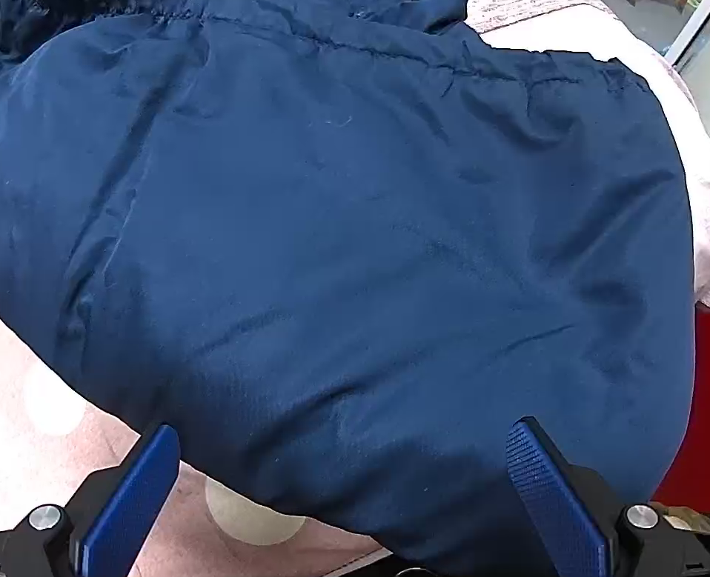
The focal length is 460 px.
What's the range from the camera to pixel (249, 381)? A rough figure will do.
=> about 17 centimetres
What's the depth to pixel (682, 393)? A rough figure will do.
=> about 15 centimetres
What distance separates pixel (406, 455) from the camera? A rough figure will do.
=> about 16 centimetres
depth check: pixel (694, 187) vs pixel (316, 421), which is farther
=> pixel (694, 187)
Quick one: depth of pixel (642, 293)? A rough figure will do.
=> about 17 centimetres
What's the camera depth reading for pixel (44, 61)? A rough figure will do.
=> about 22 centimetres
